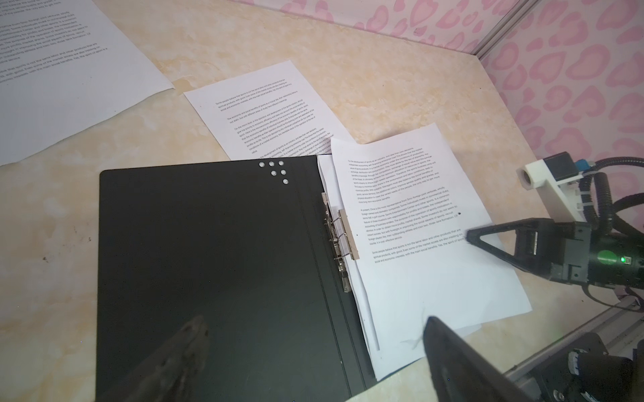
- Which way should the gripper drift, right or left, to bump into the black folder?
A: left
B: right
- A
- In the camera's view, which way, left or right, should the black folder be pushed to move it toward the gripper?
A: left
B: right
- B
